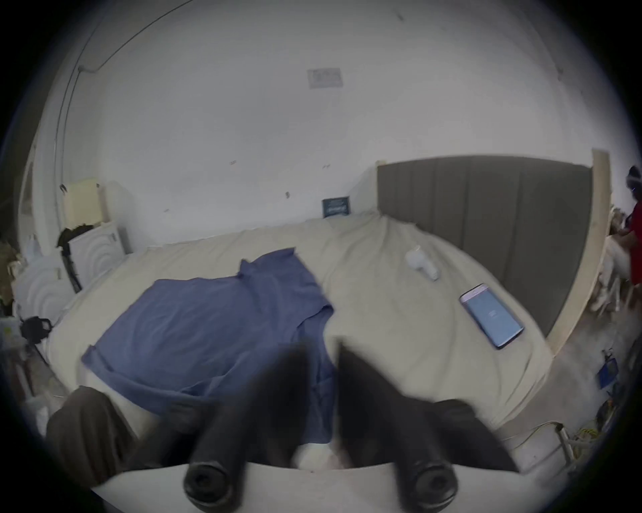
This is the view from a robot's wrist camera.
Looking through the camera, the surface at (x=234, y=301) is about 0.440 meters away.
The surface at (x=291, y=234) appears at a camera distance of 0.916 meters.
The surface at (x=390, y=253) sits 0.566 meters from the camera.
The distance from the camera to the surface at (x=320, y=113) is 1.008 meters.
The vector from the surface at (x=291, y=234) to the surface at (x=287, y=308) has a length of 0.571 meters.
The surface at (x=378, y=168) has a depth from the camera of 1.060 meters.
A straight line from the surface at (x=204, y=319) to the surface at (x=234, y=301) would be 0.089 meters long.
